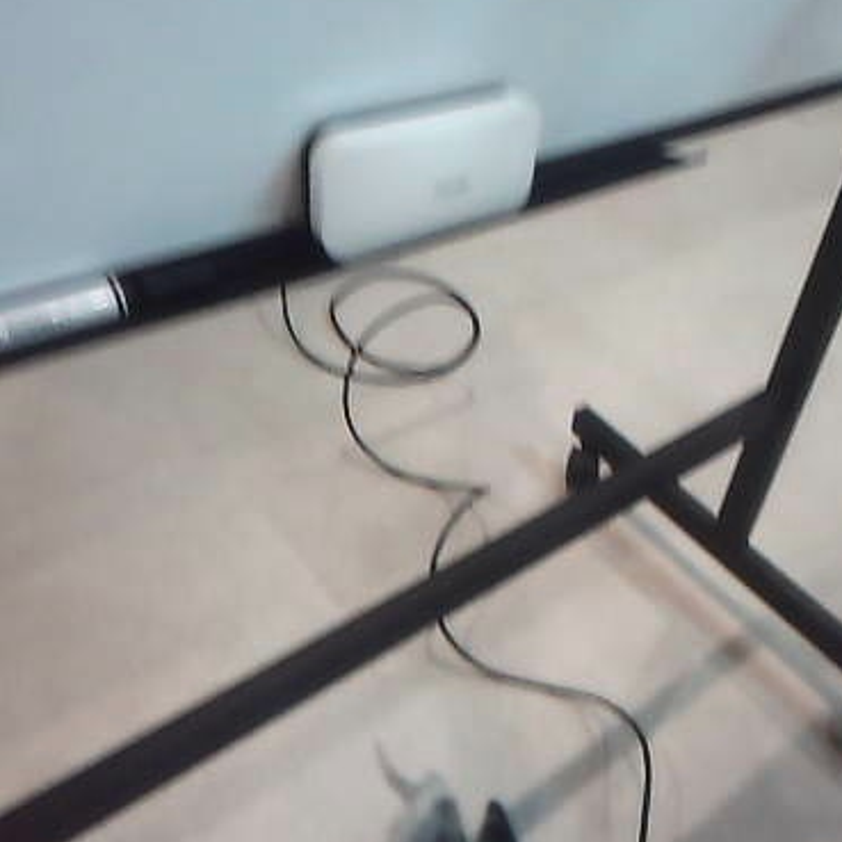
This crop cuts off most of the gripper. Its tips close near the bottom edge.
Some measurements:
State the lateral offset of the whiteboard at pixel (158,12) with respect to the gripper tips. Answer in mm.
149mm left.

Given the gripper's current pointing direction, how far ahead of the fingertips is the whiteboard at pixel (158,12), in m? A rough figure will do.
0.36m.

